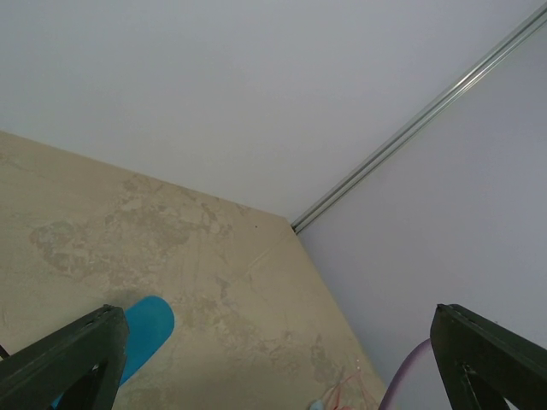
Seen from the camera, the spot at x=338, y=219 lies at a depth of 95.6 centimetres.
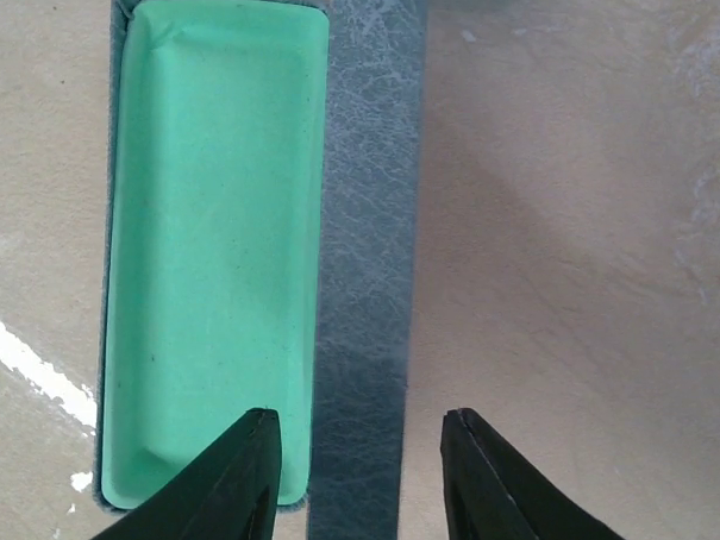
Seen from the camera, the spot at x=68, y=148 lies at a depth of 15.1 centimetres.
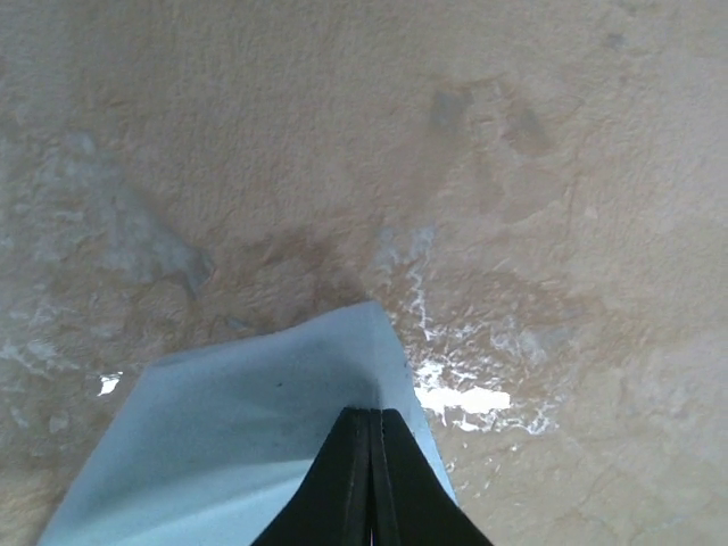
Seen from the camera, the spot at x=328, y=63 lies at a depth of 8.6 centimetres.
